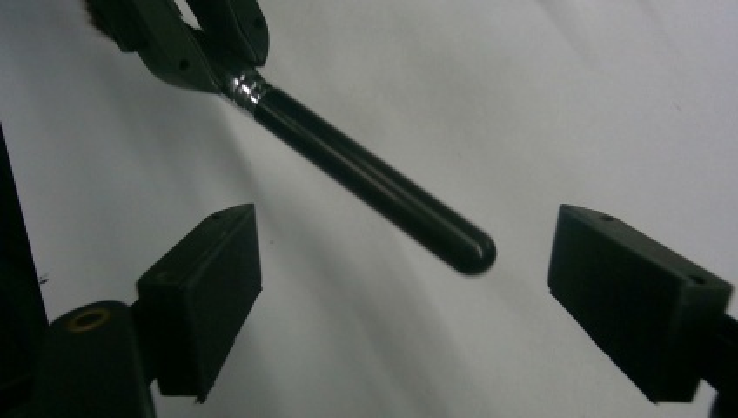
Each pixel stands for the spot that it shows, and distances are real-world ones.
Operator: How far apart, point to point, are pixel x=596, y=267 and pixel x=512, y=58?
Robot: 15.7 cm
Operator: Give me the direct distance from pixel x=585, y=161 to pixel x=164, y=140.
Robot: 20.0 cm
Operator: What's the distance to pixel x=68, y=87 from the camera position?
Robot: 16.7 cm
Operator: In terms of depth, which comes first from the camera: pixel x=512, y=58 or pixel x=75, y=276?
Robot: pixel x=75, y=276
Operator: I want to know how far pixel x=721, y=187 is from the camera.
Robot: 19.2 cm
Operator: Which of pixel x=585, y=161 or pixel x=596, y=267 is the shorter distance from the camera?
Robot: pixel x=596, y=267
